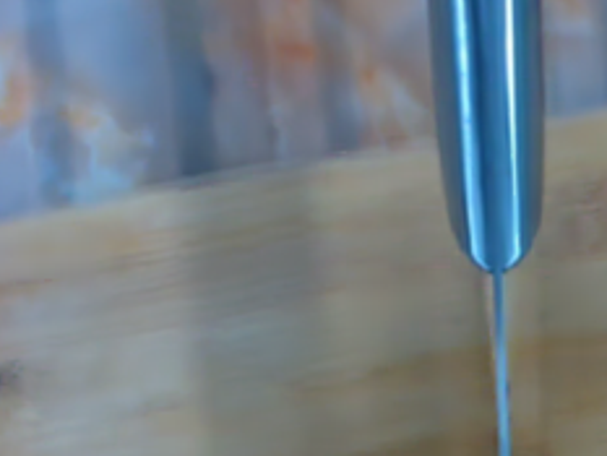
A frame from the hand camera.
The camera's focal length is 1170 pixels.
Can you tell me whether the spot at pixel (35,168) or the spot at pixel (603,201) is closer to the camera?
Answer:
spot at pixel (603,201)
how far away is the spot at pixel (451,246) from the camera in this shot
Use mm. Digits only.
Answer:
305
How far is the spot at pixel (42,238) from me, looking through this camera in mm? Digits only.
Answer:
332
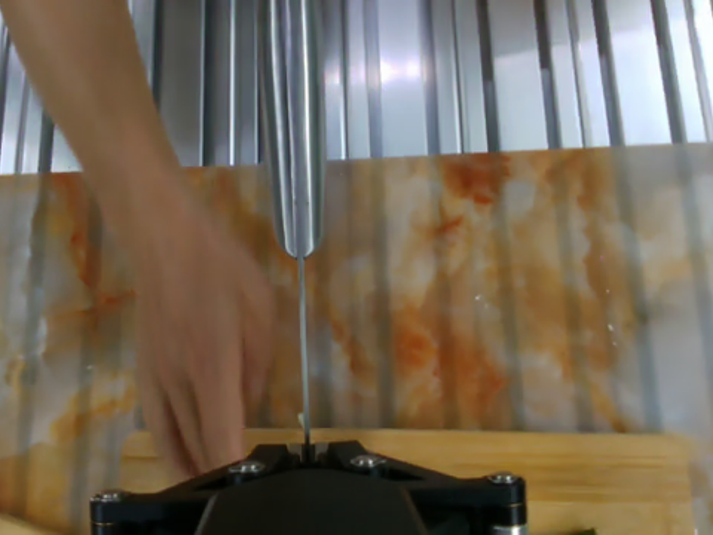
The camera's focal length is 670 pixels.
Can you tell me whether the spot at pixel (57,390) or the spot at pixel (217,376) is closer to the camera?
Answer:
spot at pixel (217,376)
how far away is the spot at pixel (339,384) from the camera in this shot
Use mm. Digits only.
Answer:
434
How far is the spot at pixel (571,33) from me, looking through this camera in mm? Digits only.
Answer:
488
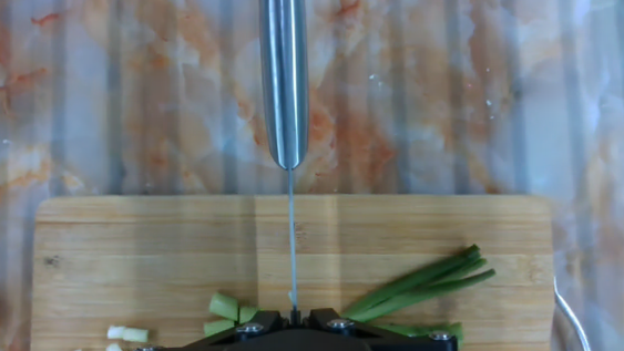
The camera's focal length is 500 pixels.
how far away is the spot at pixel (229,302) from the camera in this shot
Use mm. Digits only.
Answer:
318
How far is the spot at pixel (268,278) from me, looking through this camera in mm? Digits only.
Answer:
327
